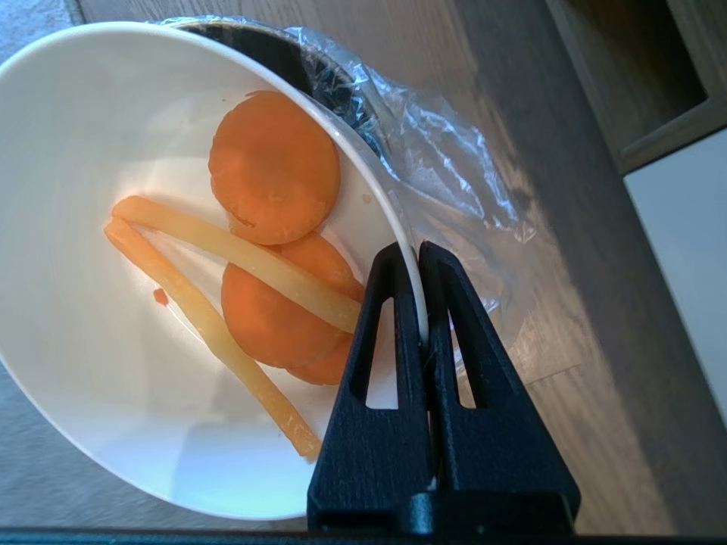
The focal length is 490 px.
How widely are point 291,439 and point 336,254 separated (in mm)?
55

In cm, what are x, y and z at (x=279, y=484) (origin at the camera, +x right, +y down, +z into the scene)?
(-2.3, 5.8, 13.4)

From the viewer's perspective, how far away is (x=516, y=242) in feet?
1.824

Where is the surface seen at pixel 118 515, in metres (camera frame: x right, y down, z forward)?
(-0.287, 0.285, 0.573)

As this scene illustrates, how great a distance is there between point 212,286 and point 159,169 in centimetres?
3.7

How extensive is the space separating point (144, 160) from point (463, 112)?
0.489 metres

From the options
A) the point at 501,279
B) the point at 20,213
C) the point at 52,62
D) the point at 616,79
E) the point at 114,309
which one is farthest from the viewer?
the point at 501,279

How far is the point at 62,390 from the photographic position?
131 millimetres

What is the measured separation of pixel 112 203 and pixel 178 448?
73 mm

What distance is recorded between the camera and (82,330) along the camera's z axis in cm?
14.0

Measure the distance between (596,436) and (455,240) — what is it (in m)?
0.273

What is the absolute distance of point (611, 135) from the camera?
0.428m

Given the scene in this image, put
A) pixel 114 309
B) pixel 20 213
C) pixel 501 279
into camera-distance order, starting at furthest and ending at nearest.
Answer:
pixel 501 279, pixel 114 309, pixel 20 213

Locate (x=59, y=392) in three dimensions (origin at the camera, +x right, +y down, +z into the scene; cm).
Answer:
(-8.0, 3.2, 13.0)

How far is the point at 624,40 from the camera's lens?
40.9 cm

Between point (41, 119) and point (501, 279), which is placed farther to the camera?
point (501, 279)

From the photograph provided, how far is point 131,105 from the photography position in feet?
0.412

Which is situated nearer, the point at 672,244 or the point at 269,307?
the point at 269,307

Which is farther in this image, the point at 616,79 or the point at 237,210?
the point at 616,79

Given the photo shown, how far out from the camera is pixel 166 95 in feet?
0.414

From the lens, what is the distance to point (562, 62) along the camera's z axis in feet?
1.847

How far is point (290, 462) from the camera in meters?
0.140

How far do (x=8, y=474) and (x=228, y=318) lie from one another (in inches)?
25.11
